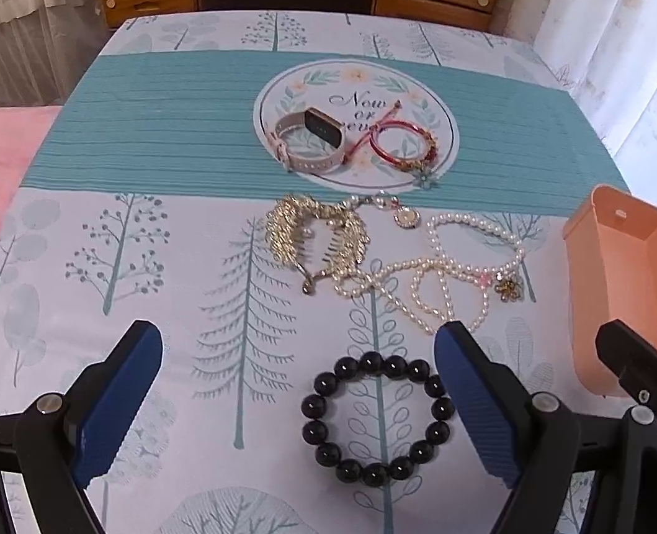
| distance from camera to the spot at [67, 371] | 209 mm |
| the spot at [505, 348] depth estimate | 250 mm |
| sensor-to-spot at [407, 283] distance | 269 mm |
| camera proximity the spot at [249, 123] vs the spot at [464, 60] | the spot at [249, 123] |
| viewer distance to the spot at [421, 423] | 222 mm |
